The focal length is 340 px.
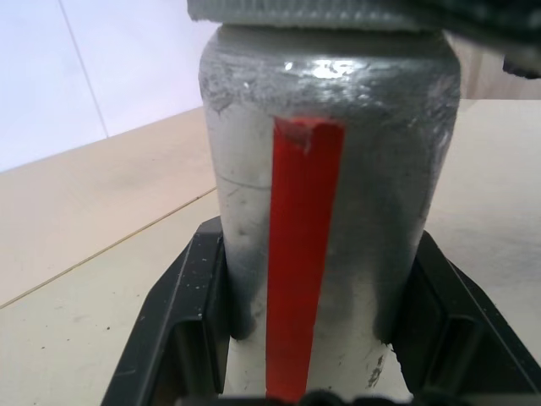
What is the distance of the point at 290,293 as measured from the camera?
0.203 feet

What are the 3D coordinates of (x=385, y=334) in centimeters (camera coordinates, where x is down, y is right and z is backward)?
(2.8, 2.5, -7.3)

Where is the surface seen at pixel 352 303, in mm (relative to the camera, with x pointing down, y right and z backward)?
(19, 16, -63)

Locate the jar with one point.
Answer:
(325, 212)

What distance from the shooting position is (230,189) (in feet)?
0.20

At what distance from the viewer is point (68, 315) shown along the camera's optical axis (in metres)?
0.21

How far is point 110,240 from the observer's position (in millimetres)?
294

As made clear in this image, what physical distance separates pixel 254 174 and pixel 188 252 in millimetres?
24

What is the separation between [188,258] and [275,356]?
0.03 m

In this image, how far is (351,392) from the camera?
0.08 m

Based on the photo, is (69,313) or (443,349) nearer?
(443,349)

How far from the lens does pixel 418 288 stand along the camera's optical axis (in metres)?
0.07

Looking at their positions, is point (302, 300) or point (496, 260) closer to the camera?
point (302, 300)

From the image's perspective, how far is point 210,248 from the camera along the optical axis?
71 millimetres

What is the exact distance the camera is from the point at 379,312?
0.07m

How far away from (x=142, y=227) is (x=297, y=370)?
26.9cm

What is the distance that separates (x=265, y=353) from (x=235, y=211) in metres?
0.03
